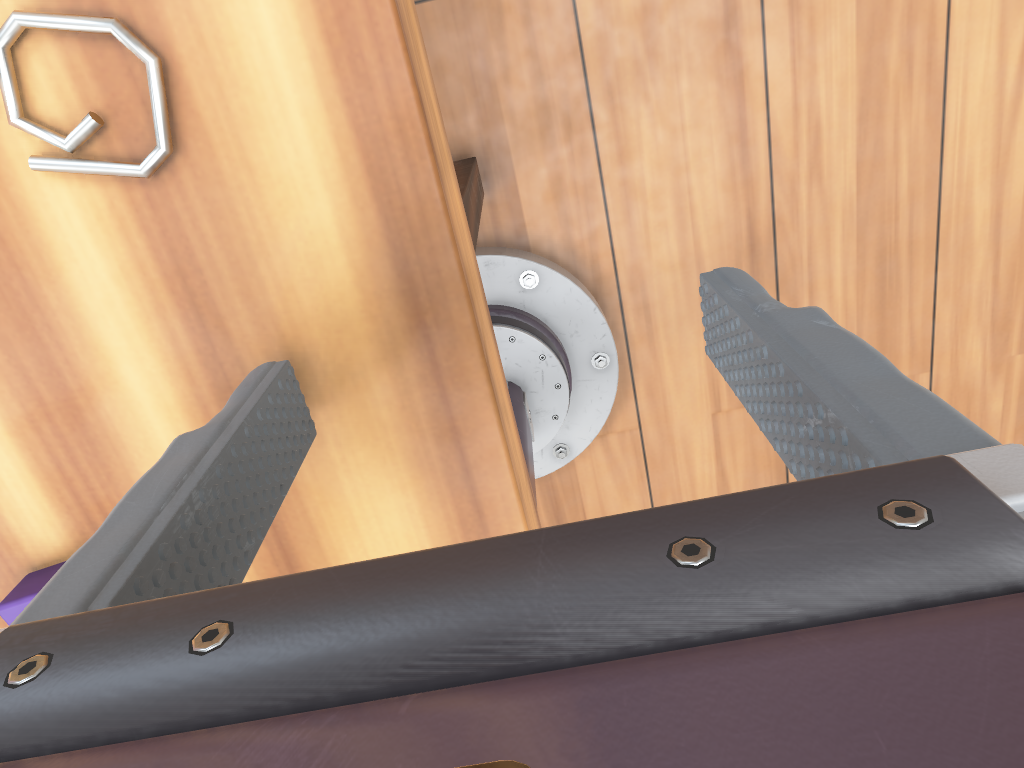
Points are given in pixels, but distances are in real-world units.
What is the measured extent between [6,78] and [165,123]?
0.037 metres

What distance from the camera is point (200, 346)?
19.8cm

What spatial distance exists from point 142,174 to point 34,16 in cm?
4.0

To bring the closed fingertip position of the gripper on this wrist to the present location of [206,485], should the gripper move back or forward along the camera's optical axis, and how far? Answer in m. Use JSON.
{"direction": "back", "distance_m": 0.053}

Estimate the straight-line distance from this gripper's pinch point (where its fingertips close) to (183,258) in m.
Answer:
0.091

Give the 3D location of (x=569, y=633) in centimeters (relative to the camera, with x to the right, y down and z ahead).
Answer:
(0.5, 2.3, 6.1)

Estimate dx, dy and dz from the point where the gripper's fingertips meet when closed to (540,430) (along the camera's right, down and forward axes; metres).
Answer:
(0.042, 0.071, 0.743)

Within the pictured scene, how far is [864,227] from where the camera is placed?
3.043 feet

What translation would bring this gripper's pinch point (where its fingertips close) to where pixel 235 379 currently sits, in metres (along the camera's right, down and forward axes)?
(-0.079, 0.006, 0.017)

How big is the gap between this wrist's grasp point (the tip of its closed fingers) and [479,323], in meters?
0.024

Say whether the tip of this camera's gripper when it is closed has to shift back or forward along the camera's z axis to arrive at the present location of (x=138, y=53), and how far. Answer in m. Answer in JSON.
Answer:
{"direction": "back", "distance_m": 0.023}

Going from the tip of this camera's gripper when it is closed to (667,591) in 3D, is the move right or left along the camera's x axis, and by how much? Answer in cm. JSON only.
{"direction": "right", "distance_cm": 1.8}

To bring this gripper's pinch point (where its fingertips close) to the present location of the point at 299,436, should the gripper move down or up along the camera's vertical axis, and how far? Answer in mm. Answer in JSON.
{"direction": "down", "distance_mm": 21}

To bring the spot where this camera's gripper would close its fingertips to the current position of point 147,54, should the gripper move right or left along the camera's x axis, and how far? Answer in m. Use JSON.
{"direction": "left", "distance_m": 0.084}

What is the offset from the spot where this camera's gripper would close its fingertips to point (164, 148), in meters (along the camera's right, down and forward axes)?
(-0.084, -0.052, -0.014)

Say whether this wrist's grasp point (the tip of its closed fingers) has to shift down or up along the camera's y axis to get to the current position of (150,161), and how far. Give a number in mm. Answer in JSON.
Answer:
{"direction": "up", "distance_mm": 49}

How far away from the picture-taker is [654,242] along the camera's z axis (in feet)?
3.061

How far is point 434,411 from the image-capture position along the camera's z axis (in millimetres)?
208

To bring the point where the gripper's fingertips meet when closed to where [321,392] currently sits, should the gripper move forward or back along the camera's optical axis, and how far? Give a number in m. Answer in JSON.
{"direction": "forward", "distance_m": 0.020}

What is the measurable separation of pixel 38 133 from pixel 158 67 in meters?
0.036
